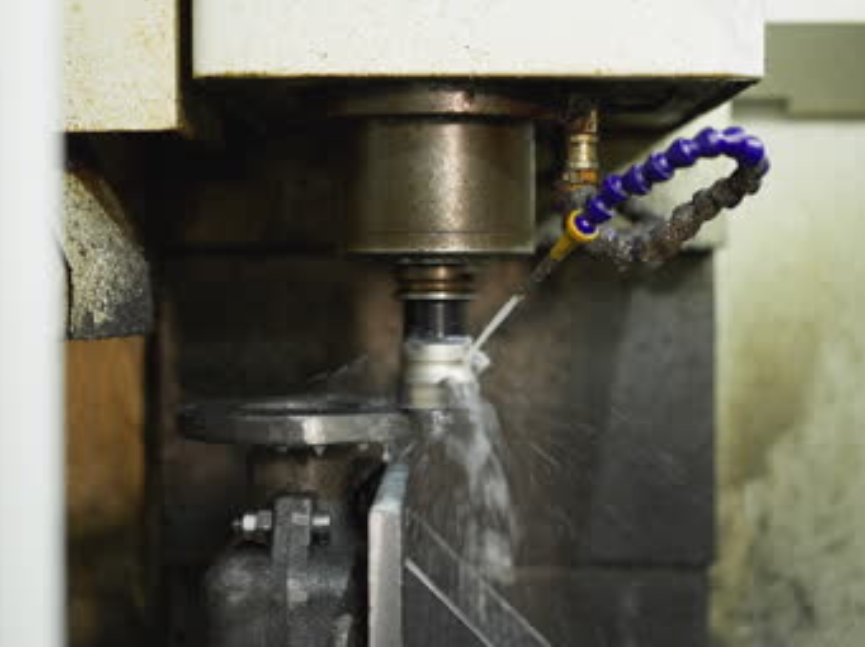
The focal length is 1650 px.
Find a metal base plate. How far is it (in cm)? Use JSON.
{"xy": [292, 422], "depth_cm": 110.3}
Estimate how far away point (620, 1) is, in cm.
110.5
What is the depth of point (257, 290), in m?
1.468
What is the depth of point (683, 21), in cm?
110.5
